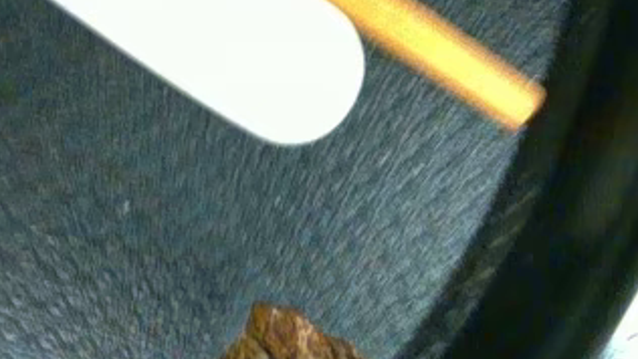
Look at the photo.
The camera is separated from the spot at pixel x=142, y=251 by 115 mm.
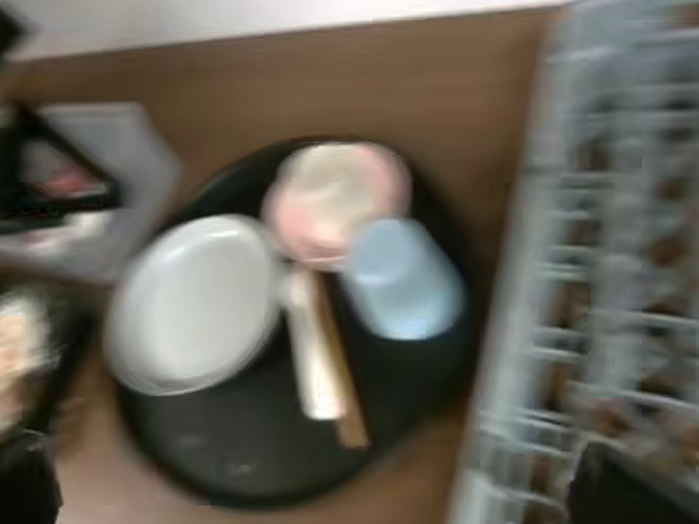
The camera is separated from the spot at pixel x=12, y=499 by 77 mm.
